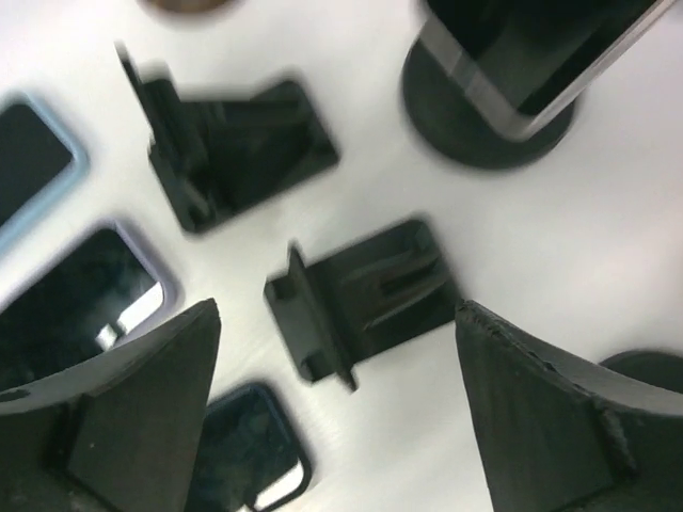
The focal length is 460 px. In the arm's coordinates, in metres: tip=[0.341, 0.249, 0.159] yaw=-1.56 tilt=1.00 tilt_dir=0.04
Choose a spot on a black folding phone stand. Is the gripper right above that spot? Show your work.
Black folding phone stand: pixel (354, 303)
Where the gripper would land: (344, 309)
Error right in the image ≈ 0.005 m
Error up in the image ≈ 0.003 m
Image right, in the arm's axes = (cos(yaw), sin(yaw)) = (cos(-1.56), sin(-1.56)) = (0.011, -1.000)
Image up, in the arm's axes = (-sin(yaw), cos(yaw)) = (1.000, 0.011)
Move = error right × image right + error up × image up = 0.005 × (0.011, -1.000) + 0.003 × (1.000, 0.011) = (0.003, -0.005) m
Goal = tip + move = (0.341, 0.249) + (0.003, -0.005) = (0.344, 0.244) m
Distance to move = √(0.003² + (-0.005)²) = 0.006 m
Lined up (within 0.02 m)? 0.006 < 0.02, so yes
